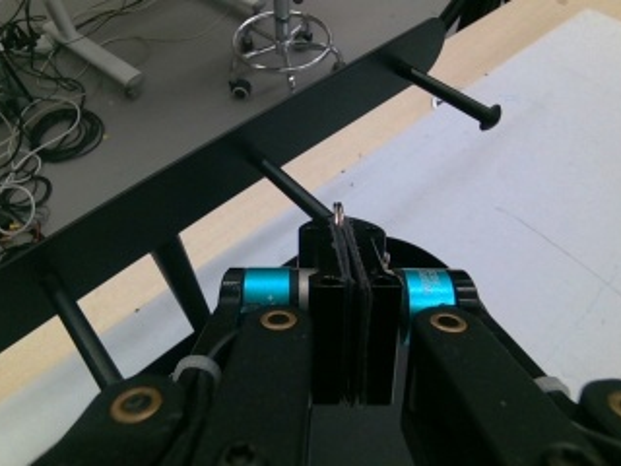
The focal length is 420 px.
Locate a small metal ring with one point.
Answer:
[338,210]

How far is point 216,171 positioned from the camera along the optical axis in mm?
123

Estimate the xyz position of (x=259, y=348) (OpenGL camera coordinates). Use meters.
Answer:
(-0.008, -0.018, -0.064)

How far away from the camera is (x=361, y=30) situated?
62.27 inches

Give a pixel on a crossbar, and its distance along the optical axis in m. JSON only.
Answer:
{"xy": [177, 195], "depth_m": 0.118}

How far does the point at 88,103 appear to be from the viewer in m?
1.345

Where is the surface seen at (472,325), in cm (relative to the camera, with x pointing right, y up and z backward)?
(2.7, -1.5, -7.1)

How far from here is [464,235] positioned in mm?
330

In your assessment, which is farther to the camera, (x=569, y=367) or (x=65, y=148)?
(x=65, y=148)

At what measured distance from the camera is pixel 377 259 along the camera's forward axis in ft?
0.306

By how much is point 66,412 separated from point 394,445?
0.660 feet

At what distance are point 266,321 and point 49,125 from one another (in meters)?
1.464

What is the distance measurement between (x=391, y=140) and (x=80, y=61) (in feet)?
4.922

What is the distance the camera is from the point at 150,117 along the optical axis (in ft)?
4.332

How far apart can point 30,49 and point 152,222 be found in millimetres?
1751

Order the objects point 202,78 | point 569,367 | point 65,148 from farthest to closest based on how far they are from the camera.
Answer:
1. point 202,78
2. point 65,148
3. point 569,367

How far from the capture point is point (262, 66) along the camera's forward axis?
135.2 cm

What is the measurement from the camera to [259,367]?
0.197 feet

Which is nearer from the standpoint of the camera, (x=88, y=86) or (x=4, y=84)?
(x=4, y=84)
